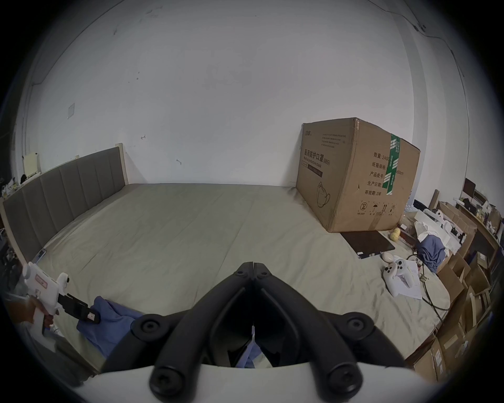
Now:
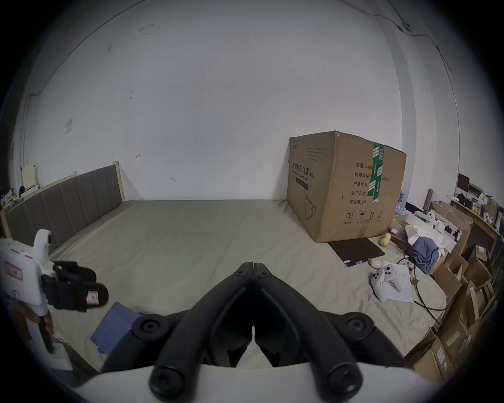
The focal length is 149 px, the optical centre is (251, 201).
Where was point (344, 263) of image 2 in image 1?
[357, 254]
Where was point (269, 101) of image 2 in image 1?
[283, 85]
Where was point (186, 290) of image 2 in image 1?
[193, 279]
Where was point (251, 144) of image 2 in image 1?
[262, 128]
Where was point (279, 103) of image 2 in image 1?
[293, 88]
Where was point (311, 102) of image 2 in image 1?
[326, 90]
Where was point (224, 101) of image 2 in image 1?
[236, 83]
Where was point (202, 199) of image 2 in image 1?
[209, 183]
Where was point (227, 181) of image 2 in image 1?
[235, 165]
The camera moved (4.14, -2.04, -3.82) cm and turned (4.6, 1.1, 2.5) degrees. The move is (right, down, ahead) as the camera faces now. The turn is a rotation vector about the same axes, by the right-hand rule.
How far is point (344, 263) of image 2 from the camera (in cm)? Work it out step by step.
In image 1: (357, 254)
Lens distortion: too large to triangulate
Depth ~ 49.2 cm
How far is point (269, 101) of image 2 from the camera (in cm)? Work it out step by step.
In image 1: (283, 85)
Lens distortion: too large to triangulate
Depth ~ 93.4 cm
